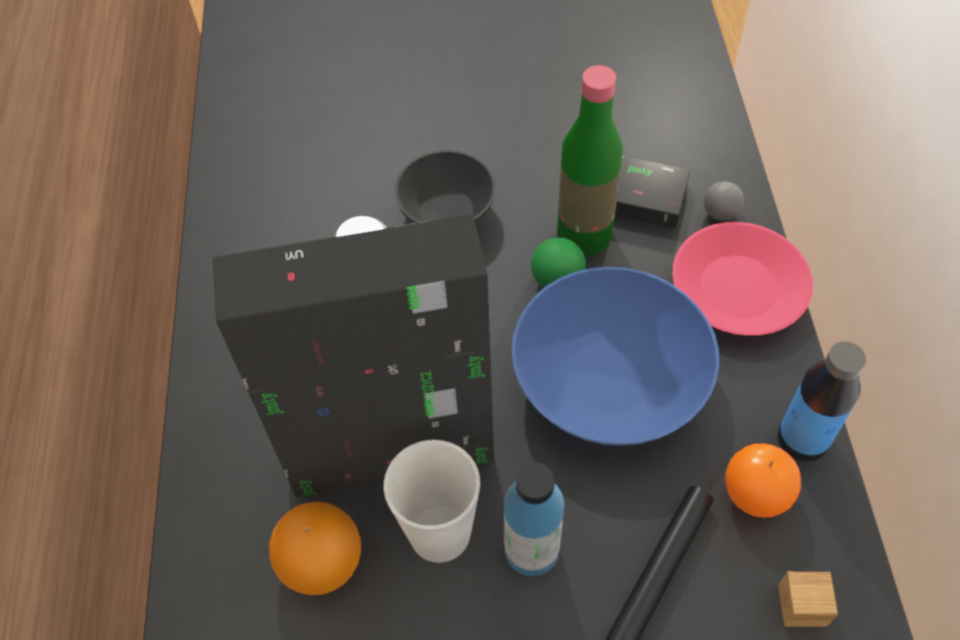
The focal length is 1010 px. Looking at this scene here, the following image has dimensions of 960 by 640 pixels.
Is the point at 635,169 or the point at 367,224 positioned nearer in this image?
the point at 367,224

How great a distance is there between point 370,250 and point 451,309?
7.2cm

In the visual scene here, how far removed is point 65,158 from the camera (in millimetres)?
1132

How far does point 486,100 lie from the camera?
1223 millimetres

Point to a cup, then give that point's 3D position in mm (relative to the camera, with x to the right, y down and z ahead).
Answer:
[434,497], at (-42, 162, 922)

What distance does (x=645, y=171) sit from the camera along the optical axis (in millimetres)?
1122

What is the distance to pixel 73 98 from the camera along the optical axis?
1.173m

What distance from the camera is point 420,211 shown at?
1.126m

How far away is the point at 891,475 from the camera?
1441 millimetres

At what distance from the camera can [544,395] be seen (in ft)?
3.213

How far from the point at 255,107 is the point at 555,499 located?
670 millimetres

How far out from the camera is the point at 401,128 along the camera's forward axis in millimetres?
1202

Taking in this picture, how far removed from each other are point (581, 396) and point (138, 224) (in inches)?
28.11

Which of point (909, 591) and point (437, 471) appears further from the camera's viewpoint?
point (909, 591)

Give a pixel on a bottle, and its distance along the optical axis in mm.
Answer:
[533,520], 804 mm

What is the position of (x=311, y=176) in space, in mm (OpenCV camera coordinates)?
(-194, -165, 1164)

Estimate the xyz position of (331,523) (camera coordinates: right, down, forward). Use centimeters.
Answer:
(-12.7, 17.3, 86.1)

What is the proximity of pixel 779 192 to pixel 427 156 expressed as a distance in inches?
36.16
